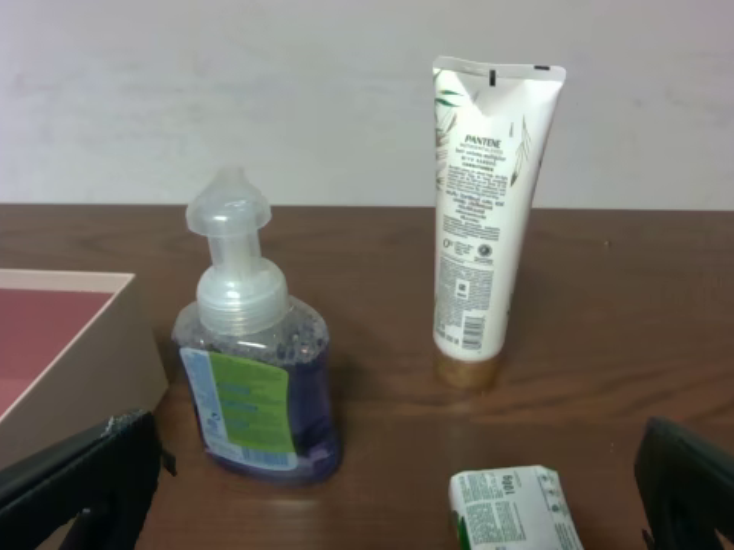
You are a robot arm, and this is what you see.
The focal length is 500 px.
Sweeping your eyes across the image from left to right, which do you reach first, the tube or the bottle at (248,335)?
the bottle
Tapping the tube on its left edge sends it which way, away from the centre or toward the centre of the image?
away from the centre
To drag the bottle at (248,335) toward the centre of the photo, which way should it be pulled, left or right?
right
